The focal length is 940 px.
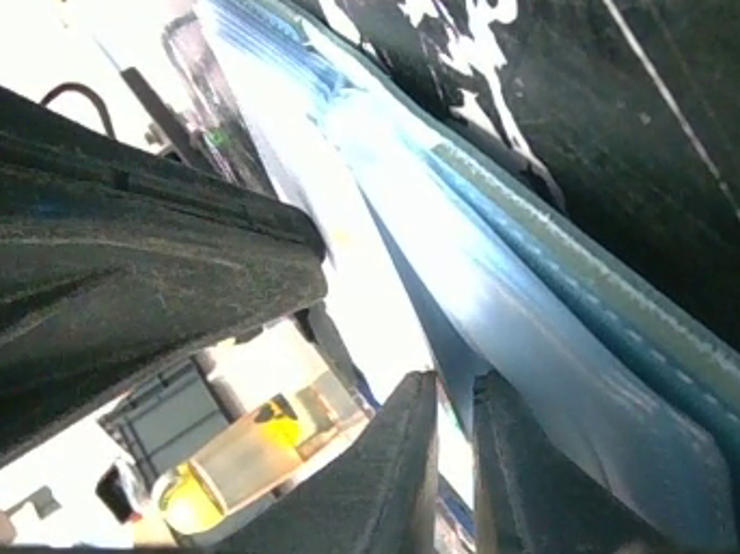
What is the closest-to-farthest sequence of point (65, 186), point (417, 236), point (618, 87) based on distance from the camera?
1. point (618, 87)
2. point (417, 236)
3. point (65, 186)

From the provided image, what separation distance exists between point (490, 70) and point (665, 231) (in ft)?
0.08

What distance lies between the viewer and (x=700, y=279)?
75 millimetres

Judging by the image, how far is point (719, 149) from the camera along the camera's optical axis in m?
0.06

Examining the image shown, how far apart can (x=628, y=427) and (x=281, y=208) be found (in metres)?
0.09

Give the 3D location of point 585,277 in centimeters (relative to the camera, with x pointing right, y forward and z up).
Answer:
(2.0, 8.5, 0.0)

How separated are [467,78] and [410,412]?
1.85 inches

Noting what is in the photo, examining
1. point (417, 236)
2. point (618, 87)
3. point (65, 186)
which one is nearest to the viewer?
point (618, 87)

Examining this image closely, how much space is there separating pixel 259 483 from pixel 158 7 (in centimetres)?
70.2

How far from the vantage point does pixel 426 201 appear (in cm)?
10.7

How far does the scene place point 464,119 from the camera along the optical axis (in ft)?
0.34

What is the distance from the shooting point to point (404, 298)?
137 millimetres

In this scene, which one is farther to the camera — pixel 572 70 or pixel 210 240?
pixel 210 240

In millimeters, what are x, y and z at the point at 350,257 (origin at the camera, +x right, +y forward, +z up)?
(-3, 158, 3)

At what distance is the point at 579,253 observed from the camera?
0.277 ft

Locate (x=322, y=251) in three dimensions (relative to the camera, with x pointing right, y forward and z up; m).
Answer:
(-0.008, 0.167, 0.005)

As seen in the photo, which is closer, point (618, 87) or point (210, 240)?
point (618, 87)

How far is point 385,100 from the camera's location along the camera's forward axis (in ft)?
0.36

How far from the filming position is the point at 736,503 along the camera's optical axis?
0.08 m

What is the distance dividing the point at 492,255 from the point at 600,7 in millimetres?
36

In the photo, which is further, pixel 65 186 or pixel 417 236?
pixel 65 186

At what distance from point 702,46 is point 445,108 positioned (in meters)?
0.05

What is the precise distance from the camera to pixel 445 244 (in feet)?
0.36
